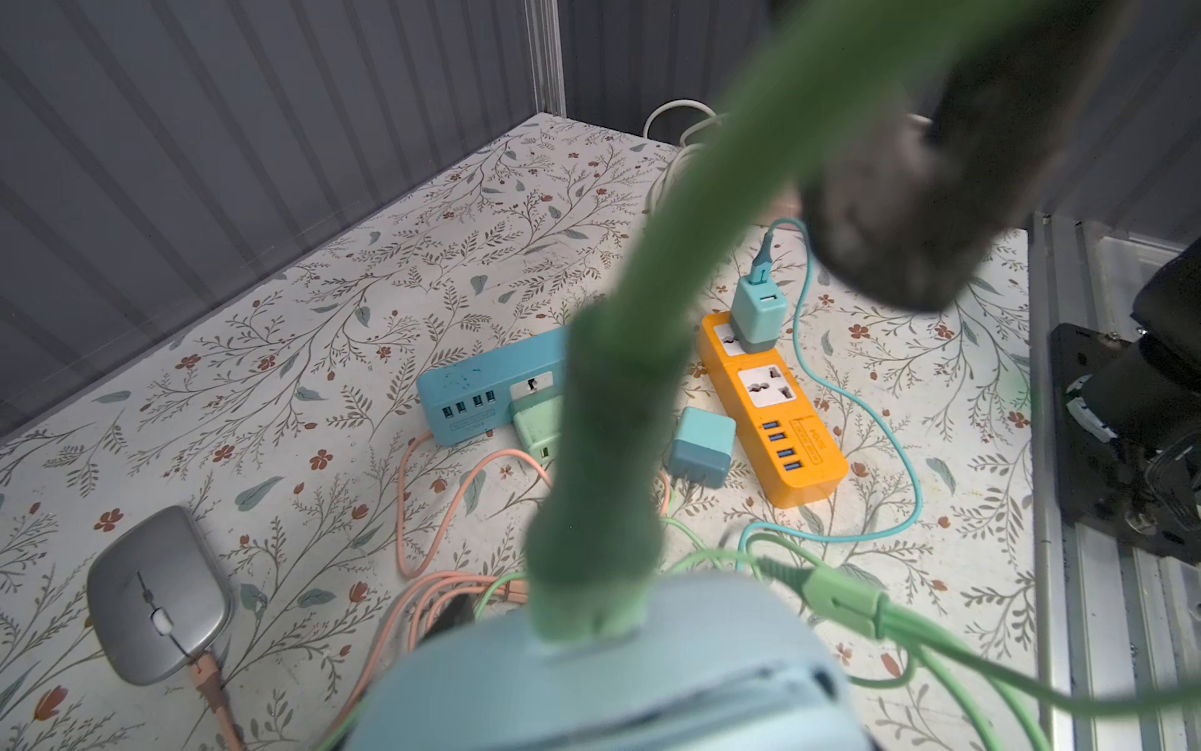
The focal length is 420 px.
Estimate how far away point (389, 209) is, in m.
0.55
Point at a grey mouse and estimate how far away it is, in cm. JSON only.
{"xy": [156, 582], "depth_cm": 25.1}
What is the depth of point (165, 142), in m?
0.39
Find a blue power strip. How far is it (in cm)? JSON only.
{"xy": [469, 392], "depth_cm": 29.8}
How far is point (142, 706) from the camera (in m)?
0.23
